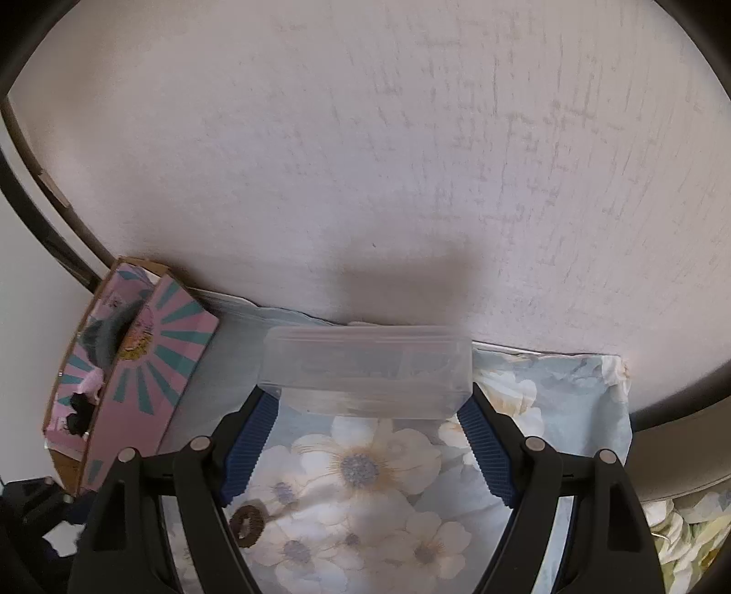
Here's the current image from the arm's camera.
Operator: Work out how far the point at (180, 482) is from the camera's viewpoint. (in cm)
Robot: ~5.0 cm
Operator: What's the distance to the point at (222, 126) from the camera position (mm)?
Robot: ~100 mm
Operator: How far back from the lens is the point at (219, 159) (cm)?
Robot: ~11.9 cm
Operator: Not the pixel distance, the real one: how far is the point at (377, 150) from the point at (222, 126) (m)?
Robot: ~0.076 m
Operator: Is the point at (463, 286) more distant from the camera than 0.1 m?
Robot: yes
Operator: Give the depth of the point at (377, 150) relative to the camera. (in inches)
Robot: ~3.9 in
